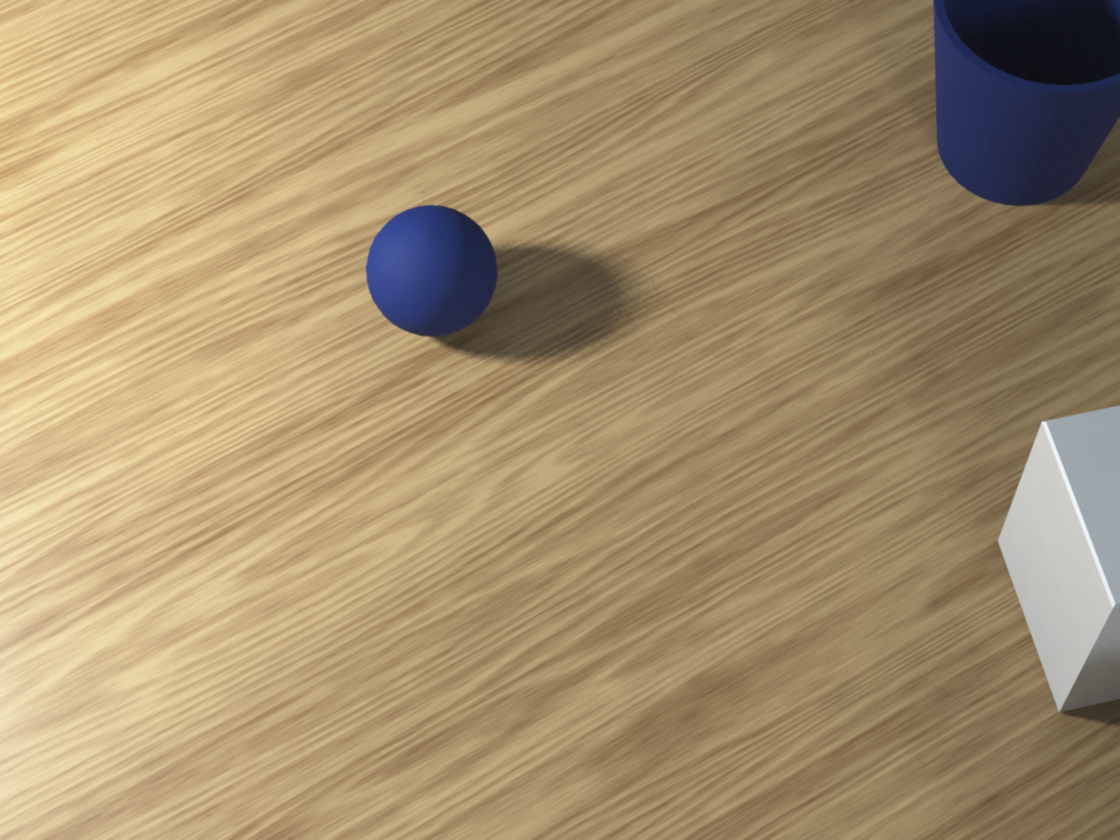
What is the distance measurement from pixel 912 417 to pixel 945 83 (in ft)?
0.36

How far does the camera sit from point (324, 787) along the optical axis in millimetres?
613

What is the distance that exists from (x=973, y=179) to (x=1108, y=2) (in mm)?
72

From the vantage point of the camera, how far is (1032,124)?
25.71 inches

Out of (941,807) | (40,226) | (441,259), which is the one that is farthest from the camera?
(40,226)

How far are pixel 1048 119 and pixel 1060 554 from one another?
0.15m

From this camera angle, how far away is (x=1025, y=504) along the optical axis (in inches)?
23.94

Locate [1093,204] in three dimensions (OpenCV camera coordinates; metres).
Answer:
(0.182, -0.073, 0.705)

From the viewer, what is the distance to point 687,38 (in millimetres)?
744

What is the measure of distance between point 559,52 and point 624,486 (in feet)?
0.58

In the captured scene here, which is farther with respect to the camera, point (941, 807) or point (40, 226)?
point (40, 226)

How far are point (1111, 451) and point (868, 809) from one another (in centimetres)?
12.7

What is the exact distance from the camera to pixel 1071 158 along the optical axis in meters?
0.68

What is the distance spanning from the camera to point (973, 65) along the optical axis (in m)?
0.64

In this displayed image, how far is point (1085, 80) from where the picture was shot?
0.71m

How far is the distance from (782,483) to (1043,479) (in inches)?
3.84

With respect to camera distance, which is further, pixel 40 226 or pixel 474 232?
pixel 40 226

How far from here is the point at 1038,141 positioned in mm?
663

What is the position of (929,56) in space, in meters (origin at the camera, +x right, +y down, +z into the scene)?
(0.132, -0.130, 0.738)

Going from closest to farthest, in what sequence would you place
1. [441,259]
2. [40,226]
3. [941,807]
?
[941,807], [441,259], [40,226]

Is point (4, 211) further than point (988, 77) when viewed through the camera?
Yes

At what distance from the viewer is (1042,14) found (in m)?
0.70

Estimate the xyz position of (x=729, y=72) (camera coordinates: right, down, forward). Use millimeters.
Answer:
(60, -124, 737)
